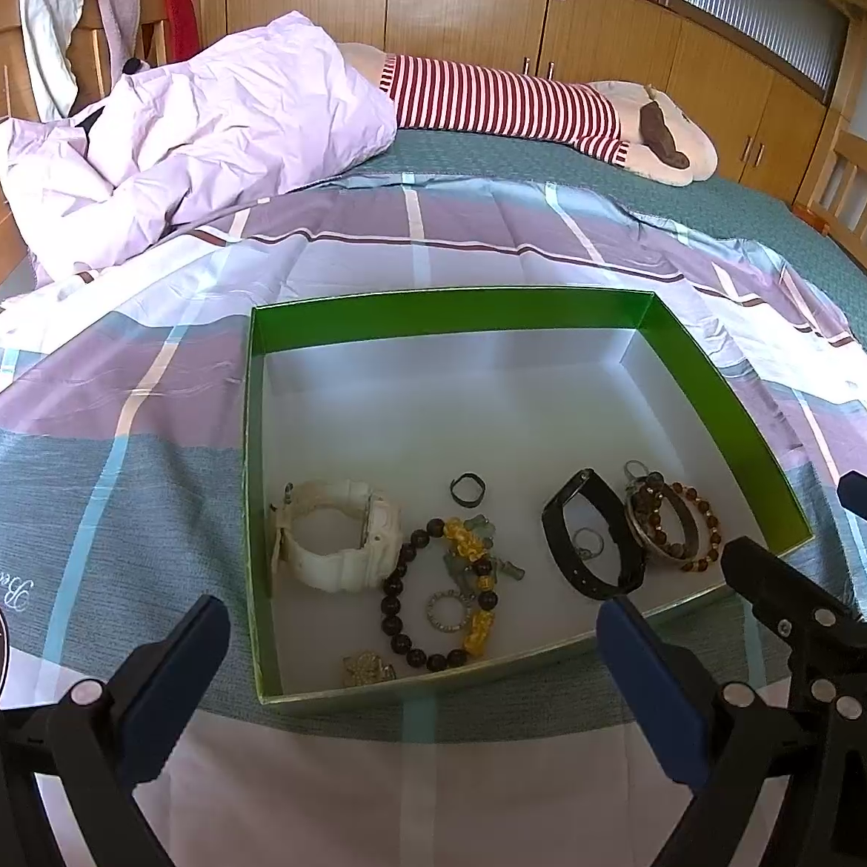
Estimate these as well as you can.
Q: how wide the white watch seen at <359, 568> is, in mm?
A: 57 millimeters
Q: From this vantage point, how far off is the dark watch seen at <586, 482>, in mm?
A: 236 millimeters
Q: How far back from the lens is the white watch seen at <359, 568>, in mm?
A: 196 millimeters
